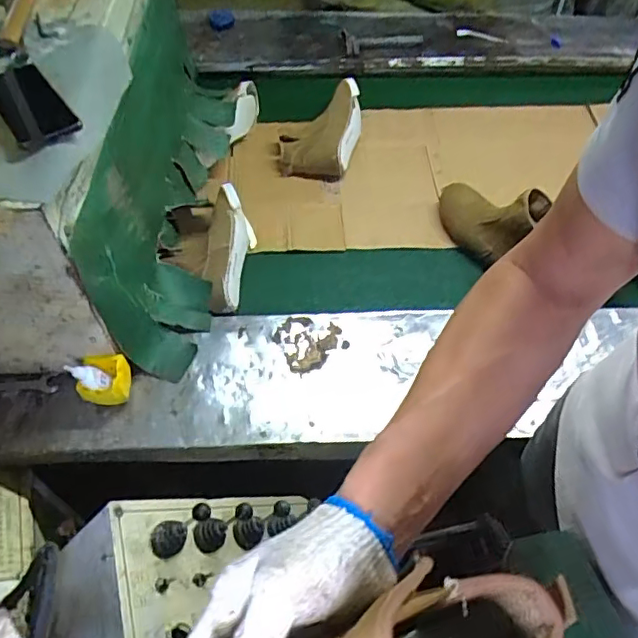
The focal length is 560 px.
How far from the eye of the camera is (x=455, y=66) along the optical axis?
1362 millimetres

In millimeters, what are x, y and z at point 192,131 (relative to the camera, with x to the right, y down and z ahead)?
(-252, -374, 1123)

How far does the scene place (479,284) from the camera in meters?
0.44

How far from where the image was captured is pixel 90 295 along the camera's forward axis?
0.73 m

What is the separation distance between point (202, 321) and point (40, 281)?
0.29 metres

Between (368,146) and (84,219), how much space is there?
0.73 m

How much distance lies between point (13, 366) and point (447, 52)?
1200 millimetres

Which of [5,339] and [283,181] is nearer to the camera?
[5,339]

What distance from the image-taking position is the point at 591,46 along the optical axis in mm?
1470

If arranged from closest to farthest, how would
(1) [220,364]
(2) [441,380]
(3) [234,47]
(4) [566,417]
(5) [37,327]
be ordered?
(2) [441,380], (4) [566,417], (5) [37,327], (1) [220,364], (3) [234,47]

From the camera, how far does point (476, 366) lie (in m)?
0.40

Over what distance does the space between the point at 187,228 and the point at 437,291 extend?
0.48 metres

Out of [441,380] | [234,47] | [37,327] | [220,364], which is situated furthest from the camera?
[234,47]

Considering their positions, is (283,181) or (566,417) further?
(283,181)

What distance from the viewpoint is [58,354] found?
2.683 ft

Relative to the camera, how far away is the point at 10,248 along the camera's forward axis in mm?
637

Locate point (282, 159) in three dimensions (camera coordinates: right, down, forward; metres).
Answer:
(-0.076, -0.334, 1.180)

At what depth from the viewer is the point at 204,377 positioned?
87.5cm

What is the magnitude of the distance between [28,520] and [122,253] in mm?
407

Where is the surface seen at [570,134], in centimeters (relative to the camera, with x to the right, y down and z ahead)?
(59.0, -43.3, 132.2)

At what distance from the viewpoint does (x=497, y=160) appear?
126.8cm

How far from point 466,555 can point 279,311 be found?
0.56 meters

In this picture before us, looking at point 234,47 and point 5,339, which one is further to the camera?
point 234,47
